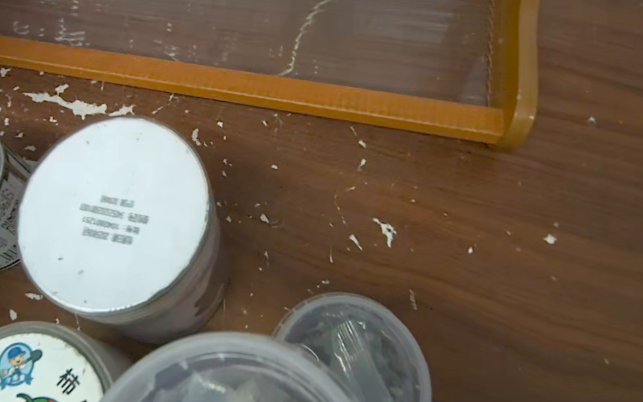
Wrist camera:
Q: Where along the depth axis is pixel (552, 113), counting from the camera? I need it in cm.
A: approximately 34.0 cm
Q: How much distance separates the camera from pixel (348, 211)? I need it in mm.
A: approximately 295 mm
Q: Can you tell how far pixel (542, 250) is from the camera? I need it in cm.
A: approximately 30.2 cm
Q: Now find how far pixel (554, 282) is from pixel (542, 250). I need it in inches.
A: approximately 0.7 in
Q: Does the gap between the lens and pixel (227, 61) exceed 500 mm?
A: nope
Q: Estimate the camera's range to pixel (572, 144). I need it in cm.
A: approximately 33.3 cm
